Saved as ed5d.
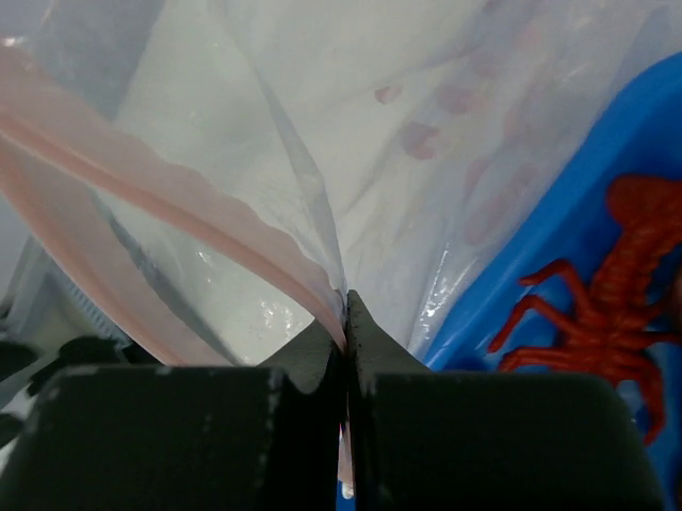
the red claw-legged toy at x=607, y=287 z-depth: 10.7 inches
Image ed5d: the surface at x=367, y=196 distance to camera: 14.1 inches
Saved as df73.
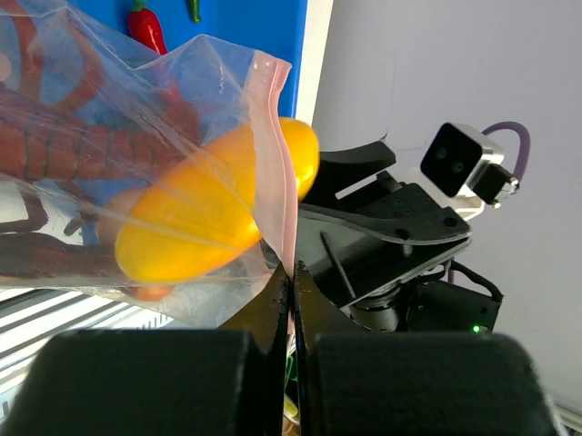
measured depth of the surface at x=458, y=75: 29.3 inches
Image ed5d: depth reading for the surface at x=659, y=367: 11.4 inches
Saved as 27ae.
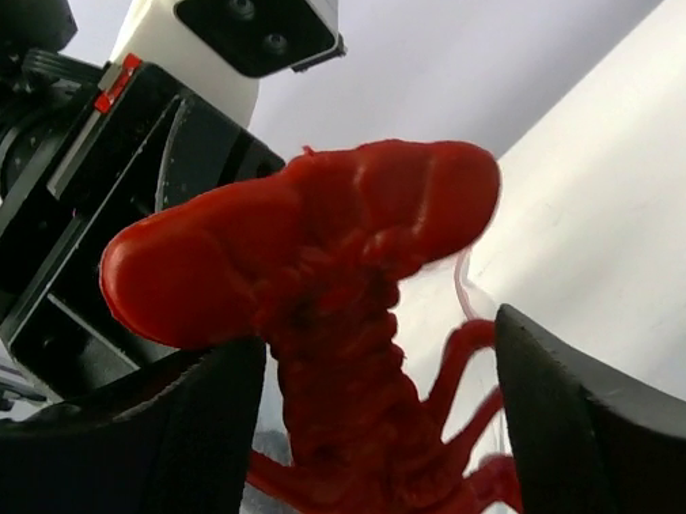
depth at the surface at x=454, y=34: 24.9 inches
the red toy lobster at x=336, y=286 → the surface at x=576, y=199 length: 20.6 inches
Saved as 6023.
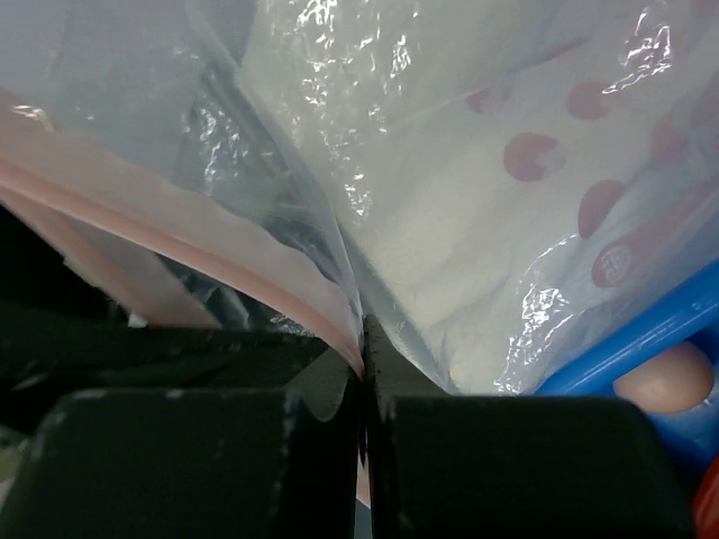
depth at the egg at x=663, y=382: 10.2 inches
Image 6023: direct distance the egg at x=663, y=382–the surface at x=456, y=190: 7.5 inches
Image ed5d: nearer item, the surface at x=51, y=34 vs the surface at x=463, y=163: the surface at x=463, y=163
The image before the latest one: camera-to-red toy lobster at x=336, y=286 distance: 5.0 inches
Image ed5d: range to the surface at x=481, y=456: 1.1 inches
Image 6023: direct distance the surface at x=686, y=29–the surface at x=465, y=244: 7.4 inches
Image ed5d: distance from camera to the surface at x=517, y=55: 11.9 inches
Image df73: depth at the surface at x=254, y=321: 3.3 inches
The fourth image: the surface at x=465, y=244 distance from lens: 13.6 inches
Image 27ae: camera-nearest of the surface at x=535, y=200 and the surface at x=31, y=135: the surface at x=31, y=135
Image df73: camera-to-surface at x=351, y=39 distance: 32.6 inches
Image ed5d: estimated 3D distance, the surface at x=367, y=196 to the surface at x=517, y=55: 6.2 inches
